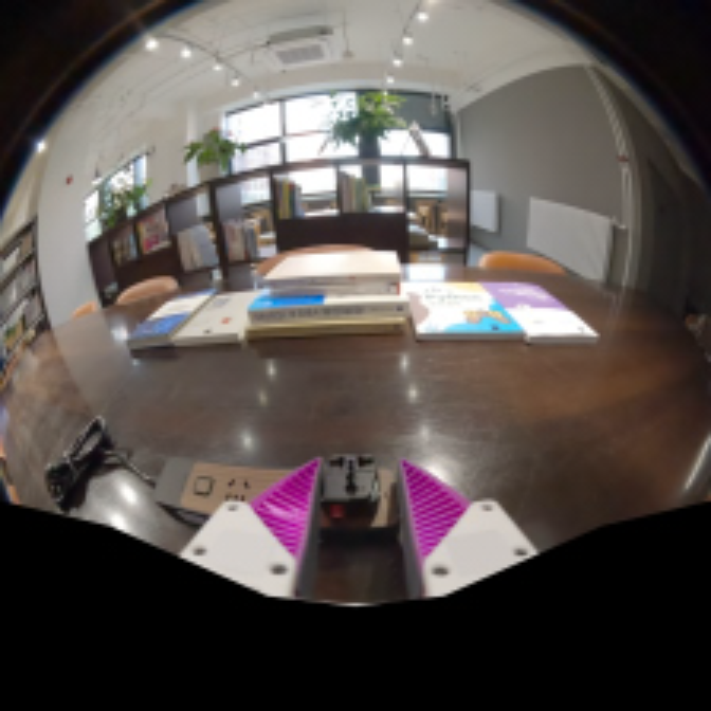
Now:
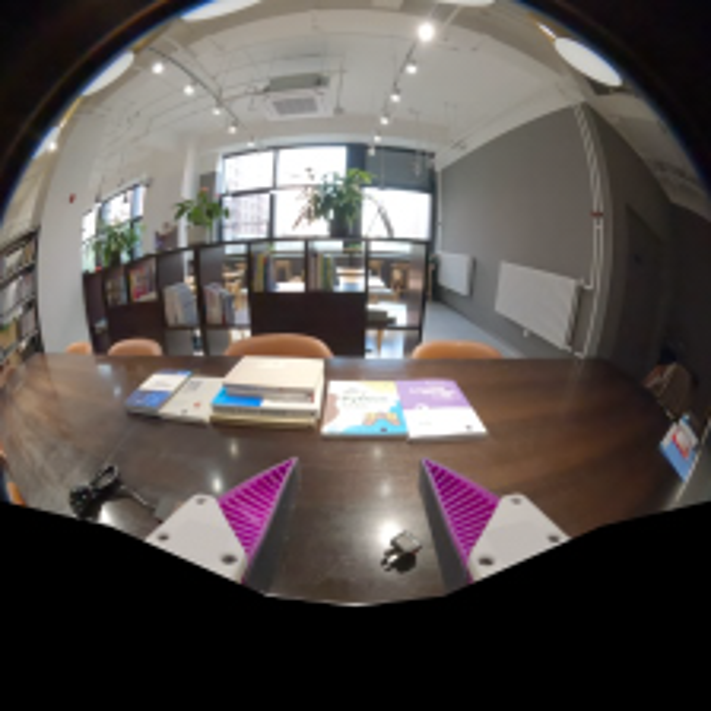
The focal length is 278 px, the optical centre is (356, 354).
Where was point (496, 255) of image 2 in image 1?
[525, 192]
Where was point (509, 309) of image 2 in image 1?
[542, 245]
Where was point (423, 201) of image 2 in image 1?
[442, 141]
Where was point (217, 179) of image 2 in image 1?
[222, 134]
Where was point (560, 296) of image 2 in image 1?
[595, 233]
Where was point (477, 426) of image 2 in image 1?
[588, 330]
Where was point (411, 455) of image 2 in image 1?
[535, 359]
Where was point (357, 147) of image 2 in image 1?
[367, 92]
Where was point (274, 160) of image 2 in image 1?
[281, 111]
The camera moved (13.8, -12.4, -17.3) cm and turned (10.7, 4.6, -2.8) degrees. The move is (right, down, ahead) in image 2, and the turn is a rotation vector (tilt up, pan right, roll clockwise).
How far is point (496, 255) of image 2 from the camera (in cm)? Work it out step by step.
Same point in image 1: (525, 192)
Lens distortion: too large to triangulate
Depth by eye ≈ 356.1 cm
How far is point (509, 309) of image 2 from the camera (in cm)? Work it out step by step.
Same point in image 1: (542, 245)
Lens distortion: too large to triangulate
Depth by eye ≈ 326.8 cm
